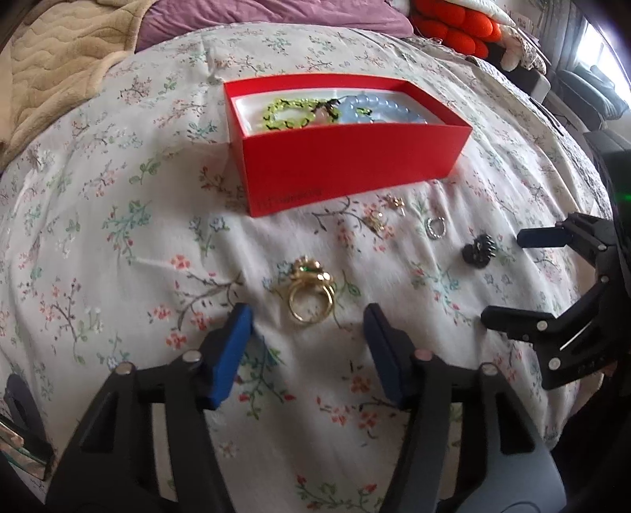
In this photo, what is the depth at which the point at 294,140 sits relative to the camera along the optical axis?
0.368 ft

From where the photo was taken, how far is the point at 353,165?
0.462 ft

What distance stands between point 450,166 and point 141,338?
0.855 ft

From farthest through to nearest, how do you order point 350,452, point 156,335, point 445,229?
point 445,229 → point 156,335 → point 350,452

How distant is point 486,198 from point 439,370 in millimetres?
189

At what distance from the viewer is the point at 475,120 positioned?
0.275 meters

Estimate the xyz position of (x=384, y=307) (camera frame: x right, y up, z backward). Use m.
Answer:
(0.044, -0.033, -0.127)

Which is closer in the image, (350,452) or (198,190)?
(350,452)

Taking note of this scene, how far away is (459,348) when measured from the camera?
0.367 ft

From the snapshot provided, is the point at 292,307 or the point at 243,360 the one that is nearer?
the point at 243,360

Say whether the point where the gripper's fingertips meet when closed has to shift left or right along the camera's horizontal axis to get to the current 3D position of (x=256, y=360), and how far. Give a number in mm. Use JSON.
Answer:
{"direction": "left", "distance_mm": 23}

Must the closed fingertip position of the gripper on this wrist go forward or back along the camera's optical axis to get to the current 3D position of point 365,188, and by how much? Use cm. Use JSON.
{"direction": "forward", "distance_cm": 3.4}

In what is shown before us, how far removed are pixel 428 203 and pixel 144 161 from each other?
233 millimetres

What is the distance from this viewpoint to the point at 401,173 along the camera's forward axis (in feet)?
0.541

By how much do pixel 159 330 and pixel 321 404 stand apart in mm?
90

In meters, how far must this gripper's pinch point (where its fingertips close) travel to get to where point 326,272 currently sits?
0.026

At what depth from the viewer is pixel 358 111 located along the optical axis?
162mm

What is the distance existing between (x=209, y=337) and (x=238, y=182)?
4.32 inches

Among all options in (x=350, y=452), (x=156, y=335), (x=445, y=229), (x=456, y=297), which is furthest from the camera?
(x=445, y=229)

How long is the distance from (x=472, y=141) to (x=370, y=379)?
0.302m

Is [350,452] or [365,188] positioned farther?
[365,188]

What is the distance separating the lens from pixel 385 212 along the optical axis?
0.161 meters

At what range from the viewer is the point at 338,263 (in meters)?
0.141

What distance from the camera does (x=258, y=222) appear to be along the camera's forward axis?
14.7 centimetres

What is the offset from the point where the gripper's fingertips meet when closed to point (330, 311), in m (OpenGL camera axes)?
(0.014, 0.001, 0.005)

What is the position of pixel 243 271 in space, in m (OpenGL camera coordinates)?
(-0.033, -0.012, -0.129)

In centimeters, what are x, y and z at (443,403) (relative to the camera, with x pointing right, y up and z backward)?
(4.0, -4.5, -5.1)
